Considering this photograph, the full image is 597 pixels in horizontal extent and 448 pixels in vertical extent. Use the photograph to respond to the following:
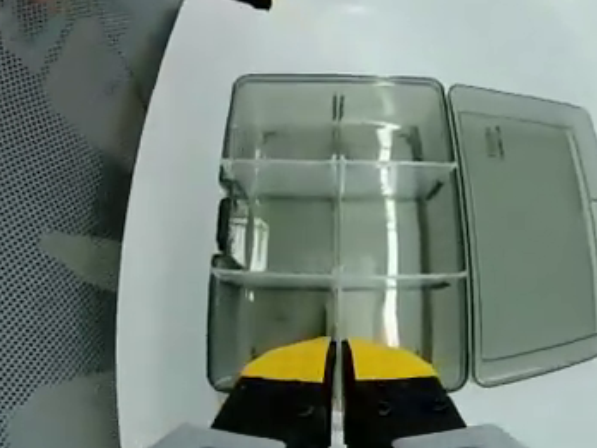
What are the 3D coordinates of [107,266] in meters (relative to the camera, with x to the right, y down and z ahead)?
(-0.142, 0.036, 0.240)

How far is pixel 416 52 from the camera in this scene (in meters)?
0.238

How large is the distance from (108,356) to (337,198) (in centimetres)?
20.2

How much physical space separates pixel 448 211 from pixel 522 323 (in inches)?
2.98

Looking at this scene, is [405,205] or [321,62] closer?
[405,205]

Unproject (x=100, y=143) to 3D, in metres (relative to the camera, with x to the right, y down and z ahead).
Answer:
(-0.148, -0.055, 0.234)

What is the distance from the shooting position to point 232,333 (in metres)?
0.179

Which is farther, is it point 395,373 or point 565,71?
point 565,71

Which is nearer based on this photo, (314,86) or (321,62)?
(314,86)

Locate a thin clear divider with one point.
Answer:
(338, 275)

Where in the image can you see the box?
(263, 344)

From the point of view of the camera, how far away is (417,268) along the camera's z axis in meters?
0.200

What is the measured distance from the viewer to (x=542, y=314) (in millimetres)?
164

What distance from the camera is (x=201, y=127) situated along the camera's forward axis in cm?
23.3

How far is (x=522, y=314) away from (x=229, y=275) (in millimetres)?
153

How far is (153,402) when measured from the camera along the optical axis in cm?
19.1

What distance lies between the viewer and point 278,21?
0.830 ft

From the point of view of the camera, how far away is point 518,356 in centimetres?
15.4

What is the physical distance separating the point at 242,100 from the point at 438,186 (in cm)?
11.9
